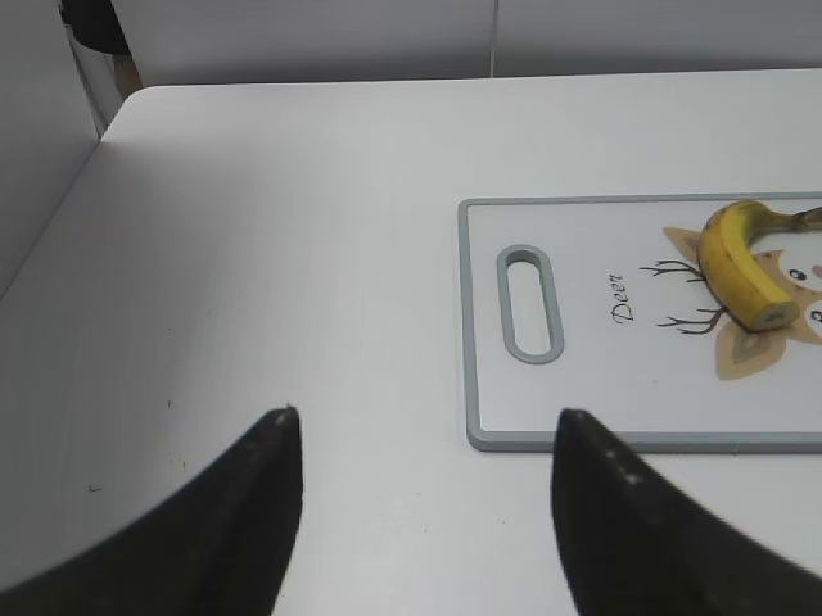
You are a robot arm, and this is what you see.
Give the lateral move that would center the gripper on the banana at <740, 282>.
A) 0.212 meters right
B) 0.212 meters left
-> A) 0.212 meters right
What's the camera's distance to the banana at <740, 282>?
A) 0.097 meters
B) 0.201 meters
C) 0.419 meters
D) 0.047 meters
-> C) 0.419 meters
